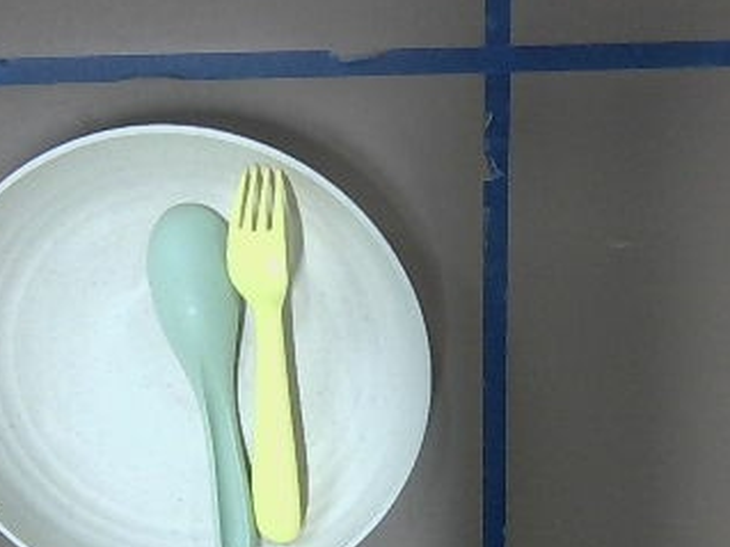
Let me know the depth of the surface at 518,399. In metres, please.
Answer:
0.451 m
Estimate the distance from the camera to the surface at 360,456. In metres, please.
Answer:
0.445 m
How far apart, point to point, are the surface at 321,250 and the surface at 360,456 (metres)?
Answer:
0.088 m
The surface at 486,195 — depth (metres)?
Answer:
0.432 m
depth from camera for the surface at 321,250
In metres, please.
Answer:
0.436 m
